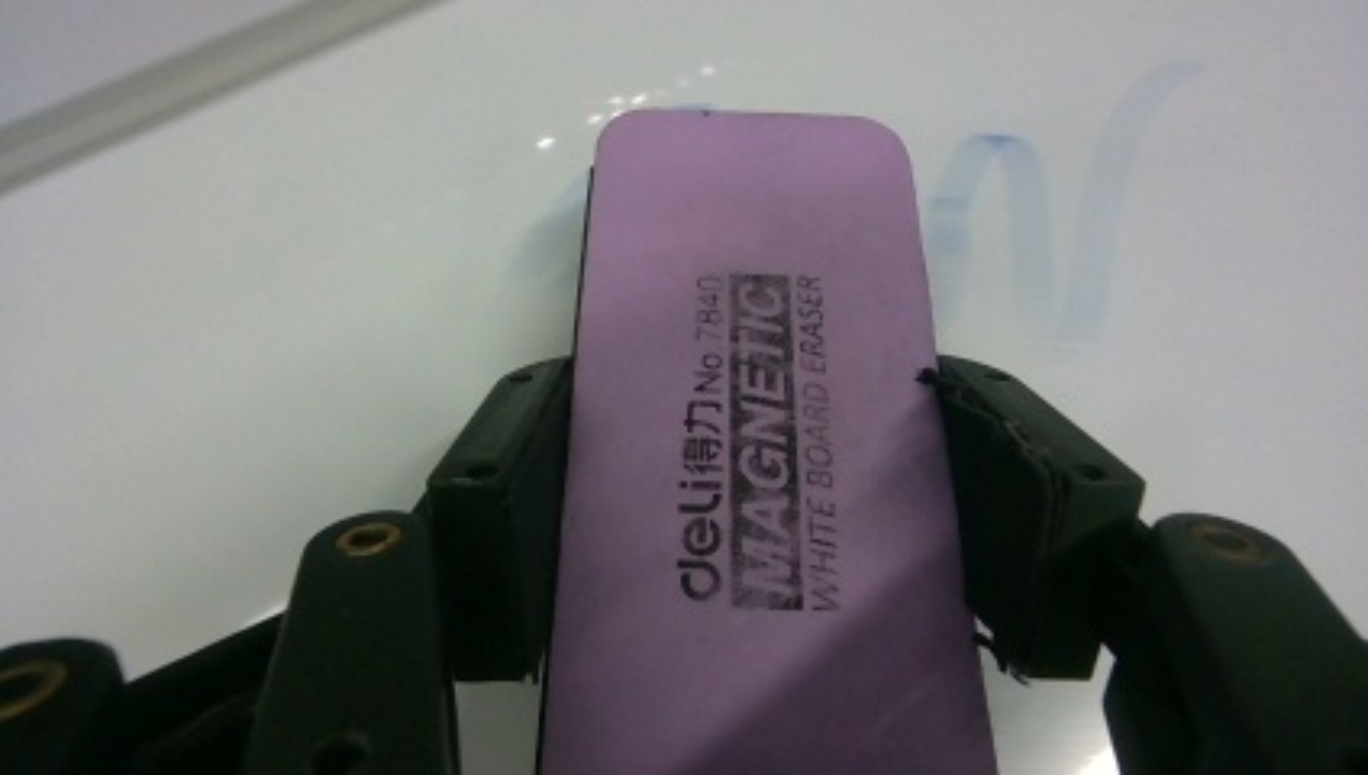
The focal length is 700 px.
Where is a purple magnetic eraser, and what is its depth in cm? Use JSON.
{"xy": [763, 640], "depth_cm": 7.4}
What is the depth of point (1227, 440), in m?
0.12
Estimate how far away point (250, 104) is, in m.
0.15
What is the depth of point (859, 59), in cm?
15.8
